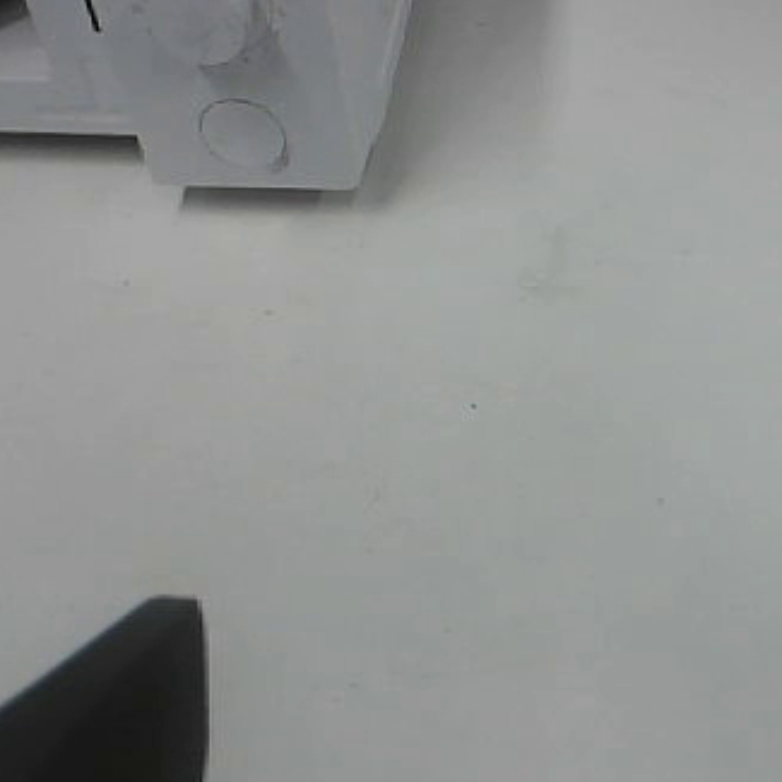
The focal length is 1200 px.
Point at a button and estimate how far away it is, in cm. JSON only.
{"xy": [244, 133], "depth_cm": 50.9}
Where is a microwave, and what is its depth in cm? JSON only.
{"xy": [200, 1], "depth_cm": 44.5}
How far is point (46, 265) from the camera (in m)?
0.518
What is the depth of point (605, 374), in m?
0.470
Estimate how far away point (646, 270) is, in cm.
51.0
